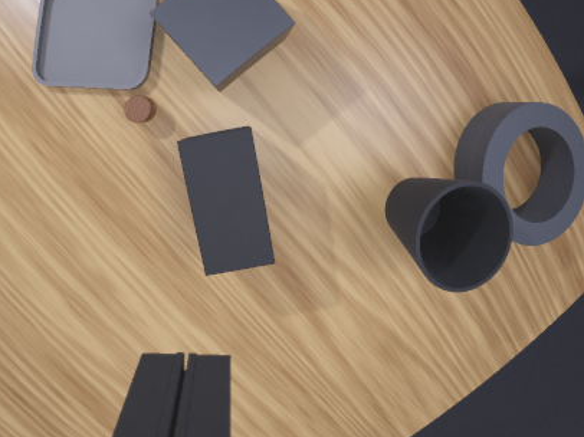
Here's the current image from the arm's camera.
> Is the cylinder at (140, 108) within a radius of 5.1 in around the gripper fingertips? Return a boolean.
false
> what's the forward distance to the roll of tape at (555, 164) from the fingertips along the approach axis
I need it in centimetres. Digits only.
22.1
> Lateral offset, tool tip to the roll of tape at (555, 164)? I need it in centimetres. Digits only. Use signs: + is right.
28.5
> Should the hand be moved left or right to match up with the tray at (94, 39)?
left
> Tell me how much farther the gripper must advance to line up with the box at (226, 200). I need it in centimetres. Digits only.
18.3
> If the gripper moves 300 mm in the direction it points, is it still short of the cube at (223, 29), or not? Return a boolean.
false
